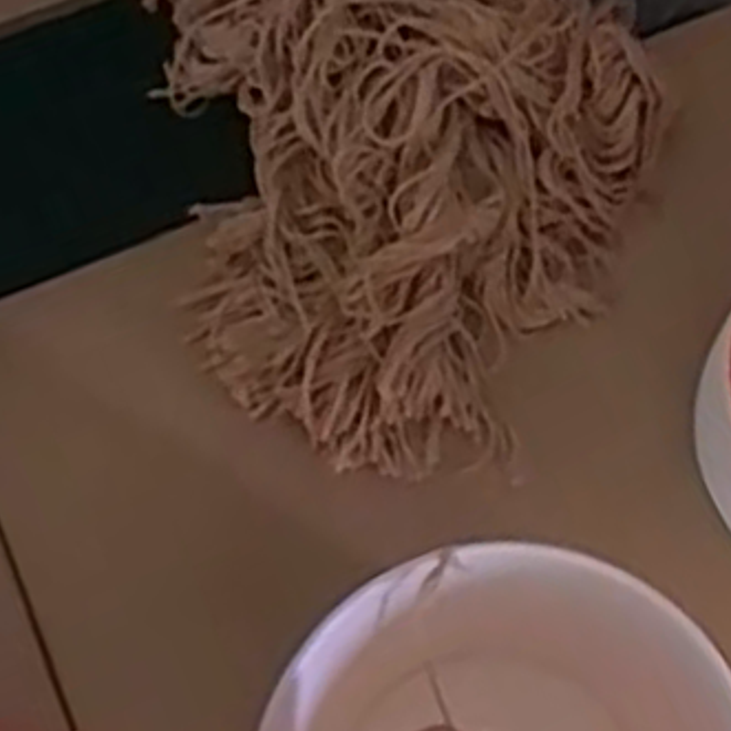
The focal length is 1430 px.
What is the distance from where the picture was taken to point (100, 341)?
65.7 cm

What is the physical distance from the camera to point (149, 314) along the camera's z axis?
0.655 m

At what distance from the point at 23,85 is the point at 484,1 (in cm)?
24.0

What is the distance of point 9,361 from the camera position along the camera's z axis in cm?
66.0

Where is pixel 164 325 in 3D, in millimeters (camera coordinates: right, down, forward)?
(-91, -18, 652)

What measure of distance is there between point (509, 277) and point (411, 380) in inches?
2.70

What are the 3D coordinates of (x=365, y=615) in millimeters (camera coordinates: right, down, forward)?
(0, 83, 477)

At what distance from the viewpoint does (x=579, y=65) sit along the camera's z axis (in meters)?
0.612

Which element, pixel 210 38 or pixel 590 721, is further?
pixel 210 38

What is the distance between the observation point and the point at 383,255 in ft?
1.959

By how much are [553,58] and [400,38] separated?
0.067 metres

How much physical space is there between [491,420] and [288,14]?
19.8cm

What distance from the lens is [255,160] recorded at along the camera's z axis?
0.652 meters

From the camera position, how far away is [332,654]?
0.471m

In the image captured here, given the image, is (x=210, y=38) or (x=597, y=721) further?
(x=210, y=38)

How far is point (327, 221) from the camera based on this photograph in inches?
24.79

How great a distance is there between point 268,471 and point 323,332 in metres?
0.066

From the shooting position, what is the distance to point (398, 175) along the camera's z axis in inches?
23.70

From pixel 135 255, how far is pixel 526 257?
0.591 feet

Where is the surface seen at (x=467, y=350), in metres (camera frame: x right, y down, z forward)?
(0.045, -0.007, 0.633)
